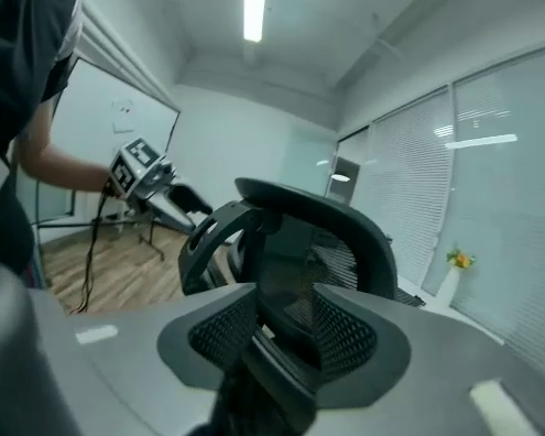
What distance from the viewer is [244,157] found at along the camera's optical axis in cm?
247.6

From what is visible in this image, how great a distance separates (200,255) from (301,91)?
3142 mm

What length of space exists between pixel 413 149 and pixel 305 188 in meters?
1.703

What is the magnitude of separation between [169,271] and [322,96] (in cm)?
343.9

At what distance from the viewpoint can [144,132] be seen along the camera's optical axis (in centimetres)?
129.8

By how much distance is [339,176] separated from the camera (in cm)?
237.9

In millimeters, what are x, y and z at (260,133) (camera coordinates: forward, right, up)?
(2426, -204, 1324)

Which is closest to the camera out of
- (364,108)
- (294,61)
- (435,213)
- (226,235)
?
(226,235)

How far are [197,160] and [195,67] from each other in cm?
173.3

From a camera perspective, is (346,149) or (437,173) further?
(346,149)

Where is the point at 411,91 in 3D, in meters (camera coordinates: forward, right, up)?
(1.013, 1.308, 1.185)

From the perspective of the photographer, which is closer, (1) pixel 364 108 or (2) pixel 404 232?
(2) pixel 404 232

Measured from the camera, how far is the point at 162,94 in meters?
1.650

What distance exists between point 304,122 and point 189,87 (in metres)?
2.065

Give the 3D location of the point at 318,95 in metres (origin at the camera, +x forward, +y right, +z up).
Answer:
(2.390, 0.785, 2.137)

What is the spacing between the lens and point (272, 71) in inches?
88.79

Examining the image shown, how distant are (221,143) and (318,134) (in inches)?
62.47

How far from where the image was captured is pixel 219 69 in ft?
7.168

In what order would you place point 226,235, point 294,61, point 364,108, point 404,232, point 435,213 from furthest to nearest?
point 294,61 > point 364,108 > point 404,232 > point 435,213 > point 226,235

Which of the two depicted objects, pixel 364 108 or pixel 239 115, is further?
pixel 239 115

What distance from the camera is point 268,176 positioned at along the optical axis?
254.6 centimetres

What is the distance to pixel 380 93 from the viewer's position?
1.482 meters

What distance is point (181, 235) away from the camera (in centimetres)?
263.0
